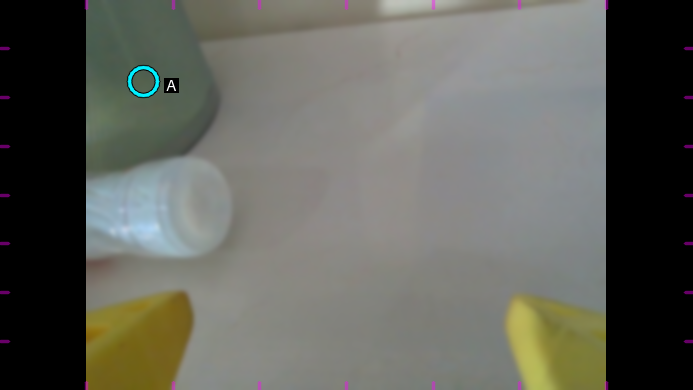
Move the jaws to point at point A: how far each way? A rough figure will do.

Left by 14 cm, then up by 4 cm

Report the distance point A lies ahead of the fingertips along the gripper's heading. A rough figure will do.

16 cm

